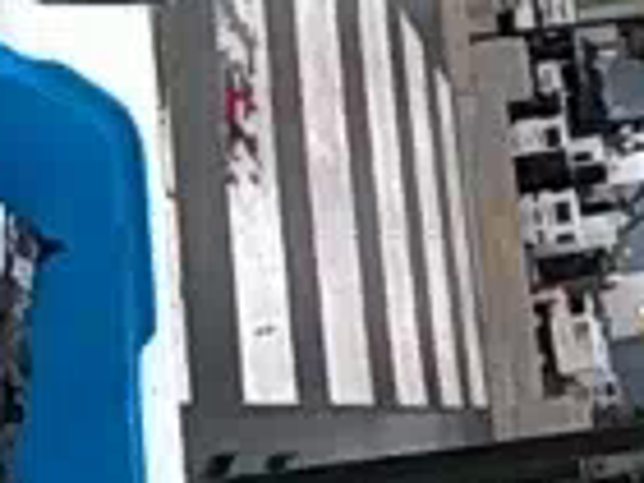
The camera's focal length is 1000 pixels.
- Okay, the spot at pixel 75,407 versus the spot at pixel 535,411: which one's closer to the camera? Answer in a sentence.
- That's the spot at pixel 75,407.
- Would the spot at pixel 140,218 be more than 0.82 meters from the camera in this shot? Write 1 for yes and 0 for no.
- 0
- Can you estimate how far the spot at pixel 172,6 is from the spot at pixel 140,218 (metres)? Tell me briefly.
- Roughly 2.29 meters in a straight line.
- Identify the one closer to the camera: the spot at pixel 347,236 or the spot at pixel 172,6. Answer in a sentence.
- It's the spot at pixel 172,6.
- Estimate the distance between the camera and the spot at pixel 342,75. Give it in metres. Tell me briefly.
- Maybe 4.30 meters.
